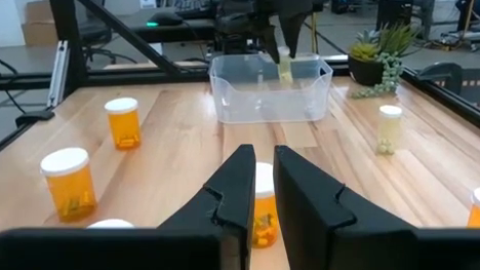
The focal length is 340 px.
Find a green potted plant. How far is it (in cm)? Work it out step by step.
Location: (394, 40)
Edge pixels: (380, 30), (386, 93)
Size in the image = sqrt((386 - 380)^2 + (93 - 30)^2) = 63 px
True size: about 13.1 cm
Depth = focal length * true size / size in the image = 340 * 13.1 / 63 = 70.7 cm
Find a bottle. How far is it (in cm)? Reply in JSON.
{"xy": [389, 112], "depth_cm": 42.4}
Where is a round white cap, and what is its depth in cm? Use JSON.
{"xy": [64, 161], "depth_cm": 33.2}
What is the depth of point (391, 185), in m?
0.380
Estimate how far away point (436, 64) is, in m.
0.655
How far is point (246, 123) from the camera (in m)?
0.544
